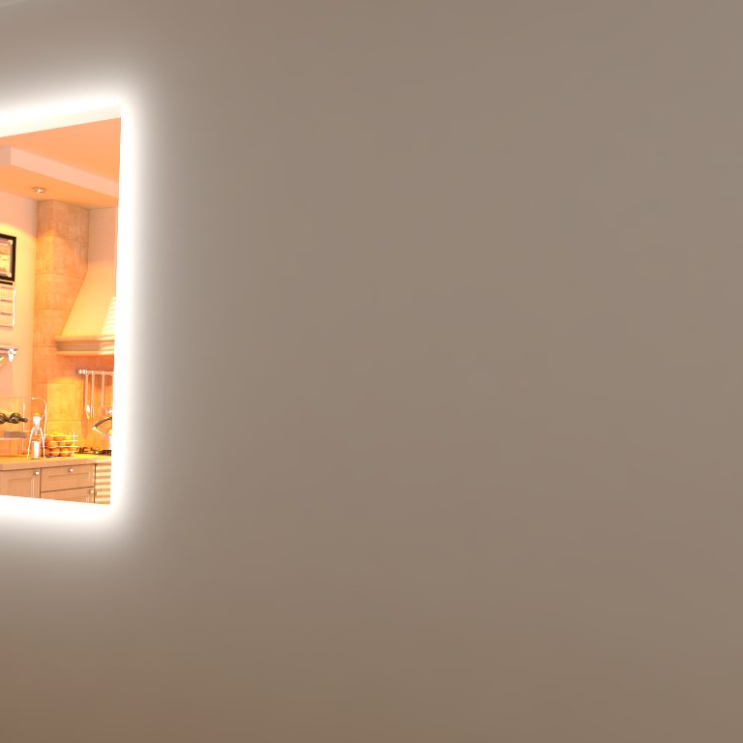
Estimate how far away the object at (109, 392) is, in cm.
627.2
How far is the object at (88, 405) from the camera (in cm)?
603.3
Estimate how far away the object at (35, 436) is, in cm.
530.4
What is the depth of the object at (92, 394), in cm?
609.0
